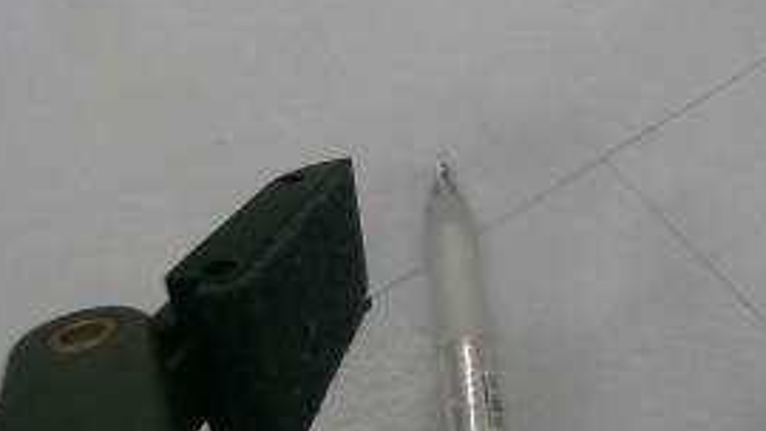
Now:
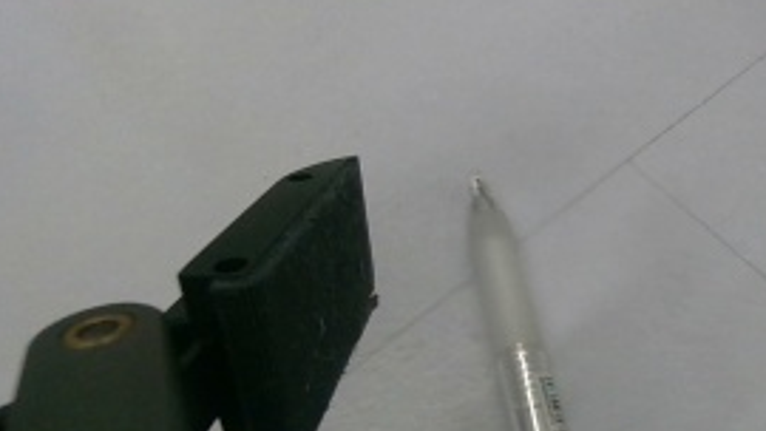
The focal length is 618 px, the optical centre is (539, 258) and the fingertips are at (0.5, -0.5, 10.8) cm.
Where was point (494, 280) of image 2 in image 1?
[446, 269]
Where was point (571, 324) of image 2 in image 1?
[528, 321]
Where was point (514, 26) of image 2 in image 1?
[500, 18]
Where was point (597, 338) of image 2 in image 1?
[550, 339]
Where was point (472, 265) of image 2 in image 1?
[426, 251]
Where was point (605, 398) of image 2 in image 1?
[551, 404]
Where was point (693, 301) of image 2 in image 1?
[658, 308]
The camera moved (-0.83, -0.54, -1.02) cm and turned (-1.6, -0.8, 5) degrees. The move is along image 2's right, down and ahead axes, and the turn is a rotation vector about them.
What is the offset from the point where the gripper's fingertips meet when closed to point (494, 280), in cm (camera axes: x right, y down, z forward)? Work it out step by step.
Same point in image 1: (446, 269)
Lens distortion: small
Corrected for the turn = (446, 269) rotated by (1.6, 0.8, -5) degrees = (455, 259)
Parallax in x = 455 − 494 = -39 px
Pixels from centre = 455 − 539 = -84 px
Depth = (focal length × move right − pixels from centre × move ahead) ÷ parallax = (618 × (-0.83) − (-84) × (-1.02)) ÷ (-39) = (-512.94 − 85.68) ÷ (-39) = -598.62 ÷ (-39) = 15.3 cm
Right of the camera = (x − centre x) × depth ÷ focal length = (494 − 539) × 15.3 ÷ 618 = -1.1 cm
Down from the camera = (y − centre y) × depth ÷ focal length = (280 − 258) × 15.3 ÷ 618 = 0.5 cm
Offset = (right, down, depth) − fingertips = (-1.1, 0.5, 15.3) − (0.5, -0.5, 10.8) = (-1.6, 1.0, 4.5) cm
Is that point where the fingertips would close? no
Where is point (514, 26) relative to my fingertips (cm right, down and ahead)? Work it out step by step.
Same point in image 1: (500, 18)
Lens distortion: small
Corrected for the turn = (500, 18) rotated by (1.6, 0.8, -5) degrees = (487, 2)
Parallax in x = 487 − 514 = -27 px
Pixels from centre = 487 − 539 = -52 px
Depth = (focal length × move right − pixels from centre × move ahead) ÷ parallax = (618 × (-0.83) − (-52) × (-1.02)) ÷ (-27) = (-512.94 − 53.04) ÷ (-27) = -565.98 ÷ (-27) = 21.0 cm
Right of the camera = (x − centre x) × depth ÷ focal length = (514 − 539) × 21.0 ÷ 618 = -0.8 cm
Down from the camera = (y − centre y) × depth ÷ focal length = (26 − 258) × 21.0 ÷ 618 = -7.9 cm
Offset = (right, down, depth) − fingertips = (-0.8, -7.9, 21.0) − (0.5, -0.5, 10.8) = (-1.3, -7.4, 10.2) cm
Is that point where the fingertips would close? no
